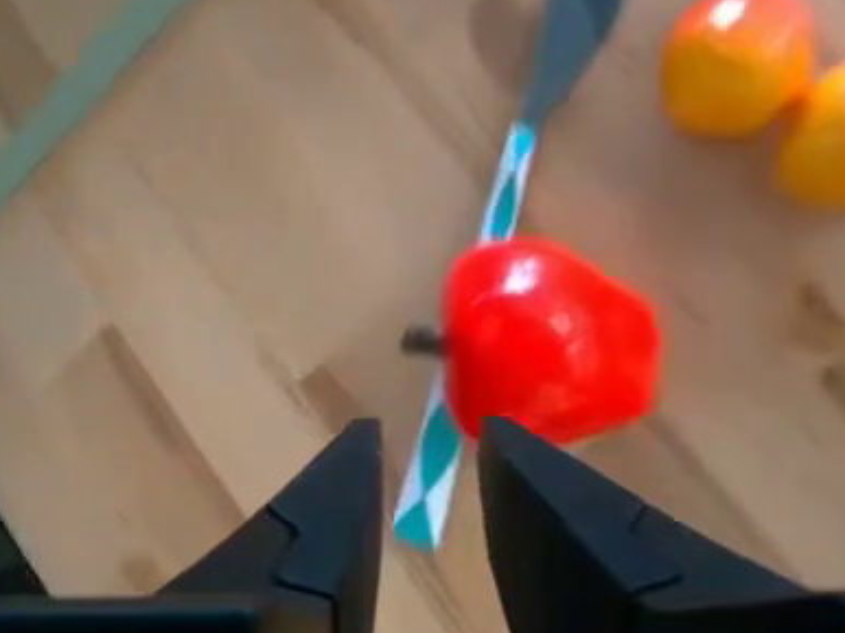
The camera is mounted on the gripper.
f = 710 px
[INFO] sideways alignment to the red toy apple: 3 cm right
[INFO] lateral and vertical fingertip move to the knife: 4 cm right / 7 cm up
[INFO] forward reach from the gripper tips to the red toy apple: 6 cm
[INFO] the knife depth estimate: 18 cm
